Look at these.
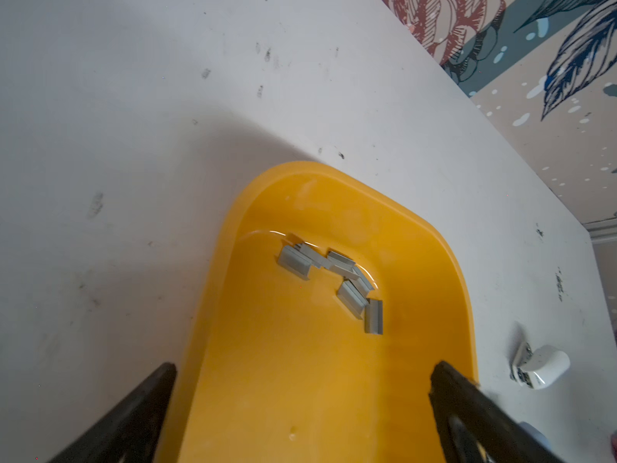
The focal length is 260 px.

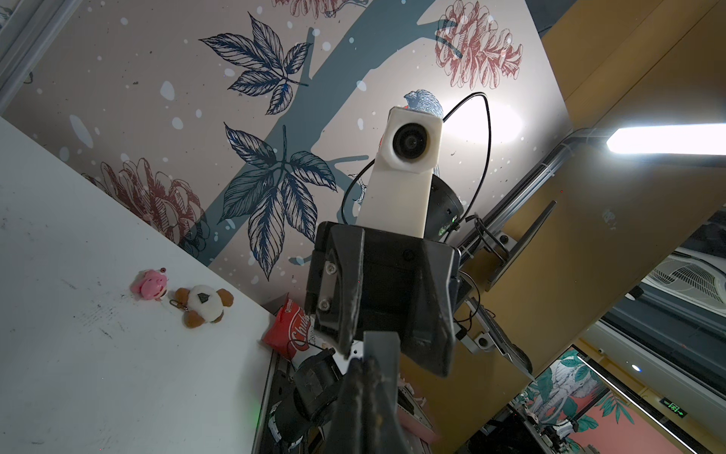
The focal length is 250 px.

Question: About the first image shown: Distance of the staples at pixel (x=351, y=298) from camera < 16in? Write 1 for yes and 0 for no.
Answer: 1

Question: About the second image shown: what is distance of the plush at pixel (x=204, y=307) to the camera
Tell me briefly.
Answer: Around 18.7in.

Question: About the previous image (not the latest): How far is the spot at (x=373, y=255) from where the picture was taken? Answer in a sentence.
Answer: The spot at (x=373, y=255) sits about 7.4in away.

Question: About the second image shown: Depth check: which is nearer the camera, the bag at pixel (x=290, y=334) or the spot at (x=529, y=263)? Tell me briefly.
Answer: The bag at pixel (x=290, y=334), by the look of it.

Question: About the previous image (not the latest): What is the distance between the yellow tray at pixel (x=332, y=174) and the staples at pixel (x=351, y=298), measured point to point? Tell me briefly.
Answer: About 3.6in apart.

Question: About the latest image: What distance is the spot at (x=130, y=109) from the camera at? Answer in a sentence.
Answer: The depth is 21.5in.

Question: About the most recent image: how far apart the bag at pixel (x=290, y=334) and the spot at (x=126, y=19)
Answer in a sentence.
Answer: The distance is about 27.3in.

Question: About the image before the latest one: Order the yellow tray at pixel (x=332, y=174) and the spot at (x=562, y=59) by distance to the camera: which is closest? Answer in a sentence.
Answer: That would be the yellow tray at pixel (x=332, y=174).

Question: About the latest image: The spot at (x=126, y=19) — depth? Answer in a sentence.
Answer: I'd say 19.9in.

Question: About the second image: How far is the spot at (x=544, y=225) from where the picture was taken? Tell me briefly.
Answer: Roughly 33.7in from the viewpoint.

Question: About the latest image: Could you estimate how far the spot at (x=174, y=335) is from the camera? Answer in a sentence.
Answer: The spot at (x=174, y=335) sits about 16.8in away.

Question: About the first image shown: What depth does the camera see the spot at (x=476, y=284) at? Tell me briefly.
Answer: 12.4in or so.

